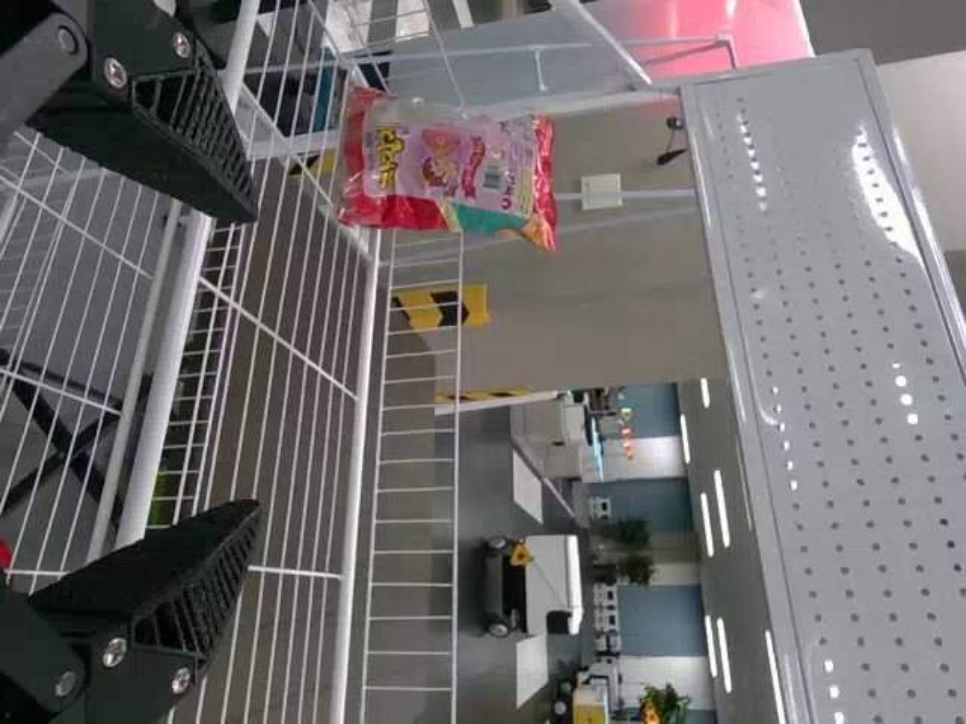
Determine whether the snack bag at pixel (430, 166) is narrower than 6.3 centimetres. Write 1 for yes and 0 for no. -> 0
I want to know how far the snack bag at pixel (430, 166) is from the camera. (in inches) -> Around 22.5 inches.
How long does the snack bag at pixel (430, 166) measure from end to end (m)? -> Best guess, 0.205 metres.
